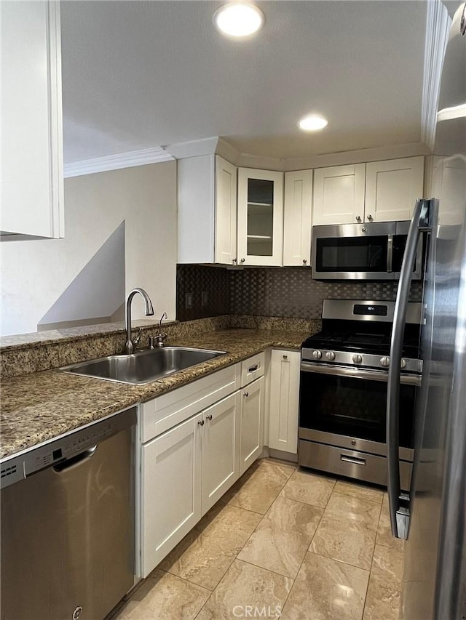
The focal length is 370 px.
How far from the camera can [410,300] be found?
8.92 feet

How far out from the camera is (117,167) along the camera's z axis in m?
2.92

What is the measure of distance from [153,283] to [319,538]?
1.99m

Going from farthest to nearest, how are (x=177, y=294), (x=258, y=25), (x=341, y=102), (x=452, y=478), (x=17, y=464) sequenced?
(x=177, y=294) → (x=341, y=102) → (x=258, y=25) → (x=17, y=464) → (x=452, y=478)

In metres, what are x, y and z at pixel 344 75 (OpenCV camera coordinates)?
(0.51, -1.07, 1.67)

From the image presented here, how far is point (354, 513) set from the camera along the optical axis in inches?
84.3

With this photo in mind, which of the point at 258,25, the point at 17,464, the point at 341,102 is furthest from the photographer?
the point at 341,102

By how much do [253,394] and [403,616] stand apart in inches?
69.1

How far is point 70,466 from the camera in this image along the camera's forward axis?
1.18 m

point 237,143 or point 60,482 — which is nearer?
point 60,482

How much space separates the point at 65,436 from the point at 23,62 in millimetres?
1047

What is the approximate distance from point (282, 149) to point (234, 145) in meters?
0.35

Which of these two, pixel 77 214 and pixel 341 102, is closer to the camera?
pixel 341 102

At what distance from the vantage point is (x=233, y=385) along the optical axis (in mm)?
2217

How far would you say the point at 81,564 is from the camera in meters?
1.24

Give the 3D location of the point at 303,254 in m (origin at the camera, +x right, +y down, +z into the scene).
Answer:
(0.55, -0.44, 2.88)

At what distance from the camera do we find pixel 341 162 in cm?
270

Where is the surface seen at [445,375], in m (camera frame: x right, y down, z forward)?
(0.24, 0.07, 0.41)

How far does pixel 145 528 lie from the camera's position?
151 cm

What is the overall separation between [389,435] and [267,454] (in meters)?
2.12

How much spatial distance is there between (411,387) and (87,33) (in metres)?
2.42

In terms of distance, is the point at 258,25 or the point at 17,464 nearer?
the point at 17,464

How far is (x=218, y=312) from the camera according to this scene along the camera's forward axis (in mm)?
3285
